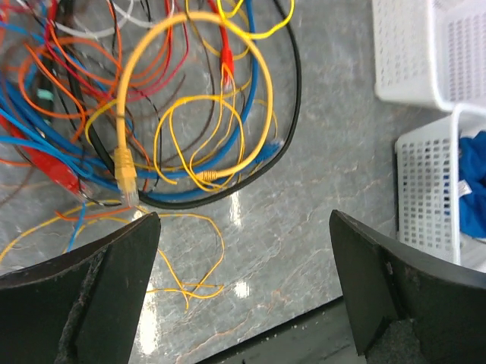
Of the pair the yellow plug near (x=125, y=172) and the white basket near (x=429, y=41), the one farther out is the white basket.
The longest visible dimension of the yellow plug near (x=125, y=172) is 4.3 cm.
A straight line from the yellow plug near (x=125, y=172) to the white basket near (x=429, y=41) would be 39.1 cm long.
